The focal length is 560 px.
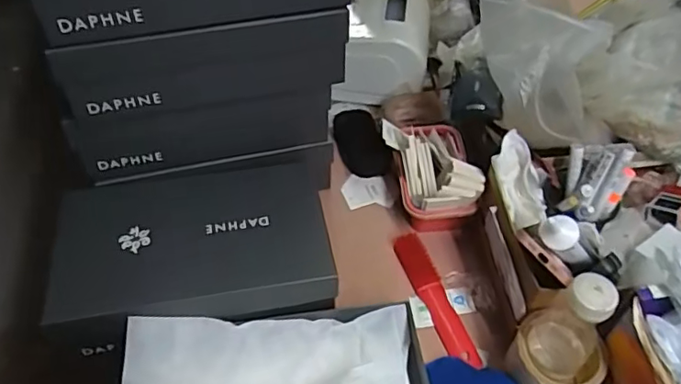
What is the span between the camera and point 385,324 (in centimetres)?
62.6

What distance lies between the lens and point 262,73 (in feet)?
1.982

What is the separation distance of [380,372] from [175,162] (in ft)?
1.152

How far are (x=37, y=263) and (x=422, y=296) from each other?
3.798 ft

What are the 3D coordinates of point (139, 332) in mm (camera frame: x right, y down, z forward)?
(-206, 143, 569)

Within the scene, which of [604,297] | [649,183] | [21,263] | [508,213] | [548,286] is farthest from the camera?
[21,263]

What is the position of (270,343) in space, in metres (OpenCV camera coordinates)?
(-0.076, 0.164, 0.604)

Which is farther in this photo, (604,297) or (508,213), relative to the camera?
(508,213)

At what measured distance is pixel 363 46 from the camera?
0.828 meters

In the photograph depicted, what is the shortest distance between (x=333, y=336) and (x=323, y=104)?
0.897 feet

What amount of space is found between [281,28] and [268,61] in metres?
0.039

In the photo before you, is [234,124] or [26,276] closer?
[234,124]

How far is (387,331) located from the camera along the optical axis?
0.621 meters

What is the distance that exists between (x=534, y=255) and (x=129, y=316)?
1.361 feet

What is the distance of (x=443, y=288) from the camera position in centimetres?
68.5

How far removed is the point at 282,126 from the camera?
68.4cm

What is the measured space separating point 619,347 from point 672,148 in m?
0.267

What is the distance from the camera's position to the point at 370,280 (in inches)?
27.98

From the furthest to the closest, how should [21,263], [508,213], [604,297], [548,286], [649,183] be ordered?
[21,263], [649,183], [508,213], [548,286], [604,297]

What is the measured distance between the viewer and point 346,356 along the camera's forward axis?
601mm

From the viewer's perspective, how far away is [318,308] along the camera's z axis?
2.040 feet

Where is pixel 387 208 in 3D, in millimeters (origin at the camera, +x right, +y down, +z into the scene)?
(67, 24, 781)
